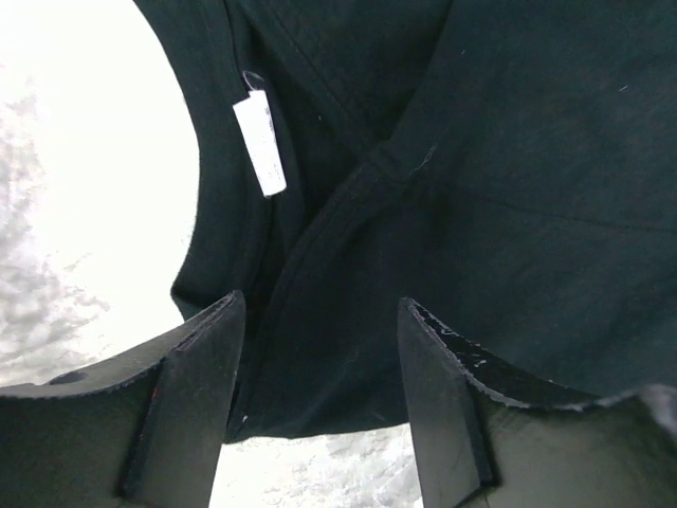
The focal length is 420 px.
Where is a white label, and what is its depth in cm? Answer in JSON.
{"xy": [252, 111], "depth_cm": 13.4}
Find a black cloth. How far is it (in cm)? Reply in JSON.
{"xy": [478, 148], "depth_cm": 15.6}
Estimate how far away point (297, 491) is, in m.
0.20
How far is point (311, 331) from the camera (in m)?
0.17
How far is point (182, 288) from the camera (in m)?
0.16
